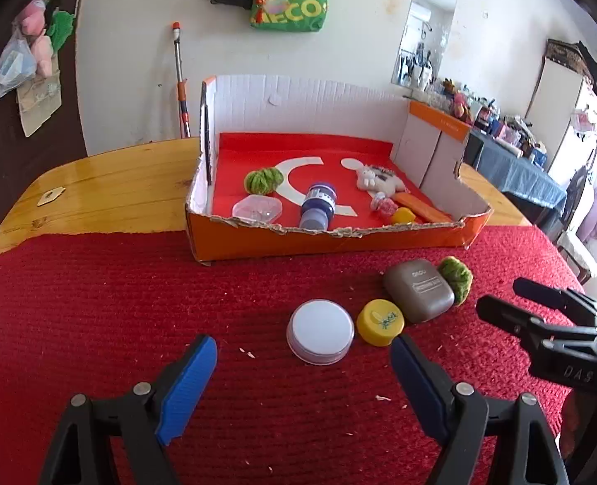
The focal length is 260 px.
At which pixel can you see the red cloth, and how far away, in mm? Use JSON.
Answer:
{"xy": [137, 296], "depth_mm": 146}

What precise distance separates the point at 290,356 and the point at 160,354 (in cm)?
7.7

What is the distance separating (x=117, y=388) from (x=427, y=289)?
8.27 inches

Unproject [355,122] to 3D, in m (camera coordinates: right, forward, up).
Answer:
(0.080, 0.329, 0.173)

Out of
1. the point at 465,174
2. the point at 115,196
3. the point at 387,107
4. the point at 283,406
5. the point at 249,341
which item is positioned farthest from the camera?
the point at 465,174

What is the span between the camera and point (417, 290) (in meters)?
0.158

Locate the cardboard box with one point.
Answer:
(331, 238)

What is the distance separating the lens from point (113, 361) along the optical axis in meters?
0.110

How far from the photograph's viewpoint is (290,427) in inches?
4.07

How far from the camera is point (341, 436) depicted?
10.2cm

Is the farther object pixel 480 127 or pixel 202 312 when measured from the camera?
pixel 480 127

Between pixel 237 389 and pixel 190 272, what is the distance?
0.293ft

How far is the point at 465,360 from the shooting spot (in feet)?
0.451

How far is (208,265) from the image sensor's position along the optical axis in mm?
175

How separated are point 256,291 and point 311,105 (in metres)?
0.260

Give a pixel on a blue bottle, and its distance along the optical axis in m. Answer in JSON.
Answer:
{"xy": [318, 205], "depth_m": 0.196}

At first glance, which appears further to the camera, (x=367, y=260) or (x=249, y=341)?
(x=367, y=260)

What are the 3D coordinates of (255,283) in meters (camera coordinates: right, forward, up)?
(-0.029, 0.169, -0.028)

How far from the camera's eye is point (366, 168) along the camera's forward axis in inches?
11.87

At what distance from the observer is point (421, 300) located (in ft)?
0.499
